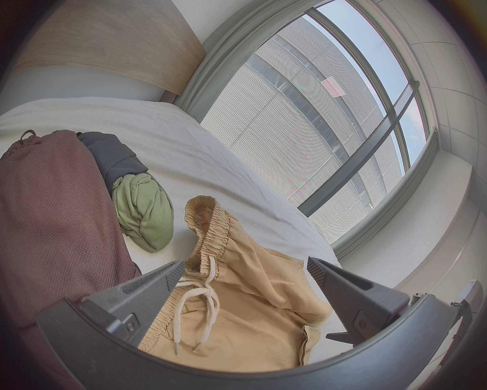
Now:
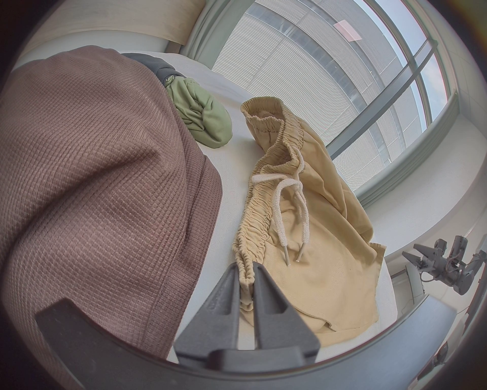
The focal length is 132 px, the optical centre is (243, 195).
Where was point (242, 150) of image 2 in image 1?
[180, 249]
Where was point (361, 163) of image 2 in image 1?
[344, 211]
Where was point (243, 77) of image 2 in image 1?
[230, 129]
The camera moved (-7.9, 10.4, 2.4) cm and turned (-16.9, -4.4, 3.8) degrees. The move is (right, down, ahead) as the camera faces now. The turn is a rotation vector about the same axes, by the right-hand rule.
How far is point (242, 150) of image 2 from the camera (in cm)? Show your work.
In image 1: (180, 249)
Lens distortion: too large to triangulate
Depth ~ 19.8 cm
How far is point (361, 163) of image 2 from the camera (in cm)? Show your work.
In image 1: (344, 211)
Lens distortion: too large to triangulate
Depth ~ 121.9 cm
